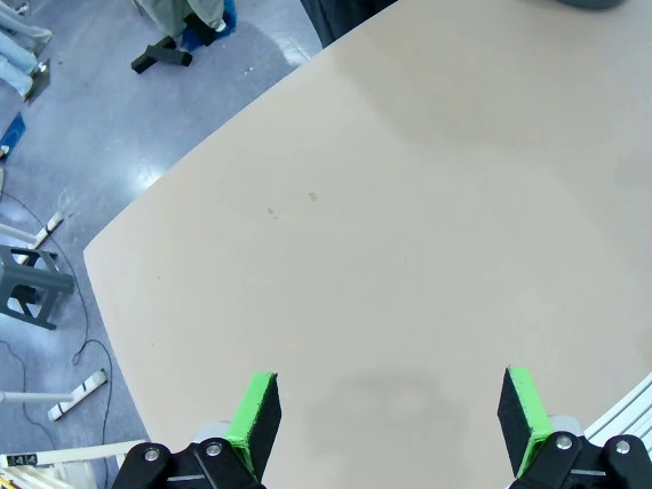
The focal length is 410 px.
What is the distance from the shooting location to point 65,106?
2.202m

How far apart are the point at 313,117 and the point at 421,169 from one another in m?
0.164

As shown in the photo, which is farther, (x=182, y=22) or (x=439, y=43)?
(x=182, y=22)

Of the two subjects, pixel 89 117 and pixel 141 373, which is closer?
pixel 141 373

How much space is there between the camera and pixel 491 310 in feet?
1.340

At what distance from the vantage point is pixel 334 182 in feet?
1.639

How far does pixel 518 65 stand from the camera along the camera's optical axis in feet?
1.501

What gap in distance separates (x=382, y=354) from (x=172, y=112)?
1.778 meters

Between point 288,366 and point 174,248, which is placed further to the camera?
point 174,248

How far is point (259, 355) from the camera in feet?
1.571

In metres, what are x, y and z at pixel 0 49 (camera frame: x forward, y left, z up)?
(2.052, 2.328, 1.407)

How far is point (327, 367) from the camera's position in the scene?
450mm

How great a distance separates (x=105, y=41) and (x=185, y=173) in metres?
2.419

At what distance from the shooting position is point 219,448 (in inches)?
3.57

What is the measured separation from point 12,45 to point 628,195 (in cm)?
346.0

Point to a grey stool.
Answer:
[21,286]

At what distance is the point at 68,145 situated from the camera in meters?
2.081

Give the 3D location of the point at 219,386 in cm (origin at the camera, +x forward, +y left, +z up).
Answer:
(48.6, 13.3, -17.8)
